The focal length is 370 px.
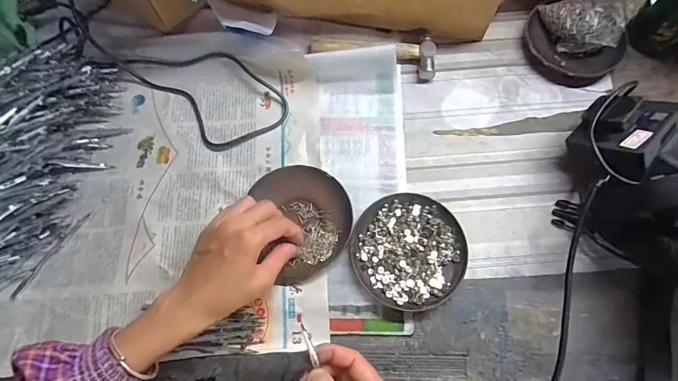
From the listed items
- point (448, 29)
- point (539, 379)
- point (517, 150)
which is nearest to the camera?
point (539, 379)

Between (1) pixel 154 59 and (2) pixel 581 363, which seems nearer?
(2) pixel 581 363

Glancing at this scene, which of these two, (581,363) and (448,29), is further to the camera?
(448,29)

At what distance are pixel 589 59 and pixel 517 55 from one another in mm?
82

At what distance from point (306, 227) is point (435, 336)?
0.560 feet

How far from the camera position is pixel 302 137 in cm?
43.3

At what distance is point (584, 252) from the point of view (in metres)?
0.38

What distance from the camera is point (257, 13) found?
0.49 meters

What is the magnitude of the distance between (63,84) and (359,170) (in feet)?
1.17

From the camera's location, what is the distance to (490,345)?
356mm

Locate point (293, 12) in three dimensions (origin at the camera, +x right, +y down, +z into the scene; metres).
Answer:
(-0.059, -0.229, 0.471)

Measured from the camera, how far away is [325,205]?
0.40 m

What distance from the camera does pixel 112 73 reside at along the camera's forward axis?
460 mm

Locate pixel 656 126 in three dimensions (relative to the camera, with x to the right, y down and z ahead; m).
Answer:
(0.298, -0.061, 0.344)

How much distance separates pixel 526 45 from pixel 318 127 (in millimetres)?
281

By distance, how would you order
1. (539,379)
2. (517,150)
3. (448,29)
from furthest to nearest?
1. (448,29)
2. (517,150)
3. (539,379)

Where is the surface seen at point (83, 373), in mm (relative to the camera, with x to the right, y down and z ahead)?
(-192, 137, 274)

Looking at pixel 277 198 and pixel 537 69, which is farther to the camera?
pixel 537 69

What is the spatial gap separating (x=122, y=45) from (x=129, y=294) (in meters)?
0.32

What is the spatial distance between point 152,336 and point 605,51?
57.3cm

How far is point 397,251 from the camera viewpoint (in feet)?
1.22

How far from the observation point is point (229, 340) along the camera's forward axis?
1.175ft

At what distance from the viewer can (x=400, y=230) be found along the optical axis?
0.38m
